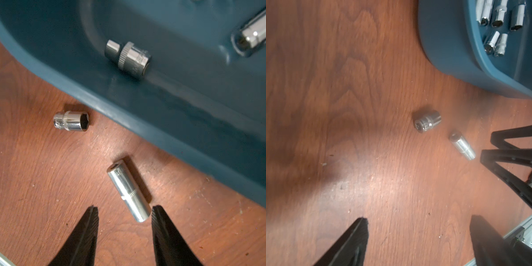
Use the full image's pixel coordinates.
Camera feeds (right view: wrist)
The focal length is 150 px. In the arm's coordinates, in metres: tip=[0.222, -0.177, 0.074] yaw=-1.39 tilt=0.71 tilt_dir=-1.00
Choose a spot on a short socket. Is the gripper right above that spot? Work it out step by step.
Short socket: at (427, 120)
Spot straight below the gripper: (380, 179)
Offset right in the picture ≈ 0.045 m
Offset up in the picture ≈ 0.051 m
Picture right, in the arm's axes = (cos(yaw), sin(yaw)) = (cos(-1.39), sin(-1.39)) = (0.180, -0.984)
Picture up, in the arm's axes = (-sin(yaw), cos(yaw)) = (0.984, 0.180)
Move = offset right × picture right + offset up × picture up = 0.045 × (0.180, -0.984) + 0.051 × (0.984, 0.180) = (0.058, -0.035) m
New position = tip + move = (0.222, -0.177) + (0.058, -0.035) = (0.280, -0.212) m
Distance to move = √(0.058² + (-0.035)²) = 0.068 m
Lined up (within 0.02 m)? 0.068 ≥ 0.02, so no
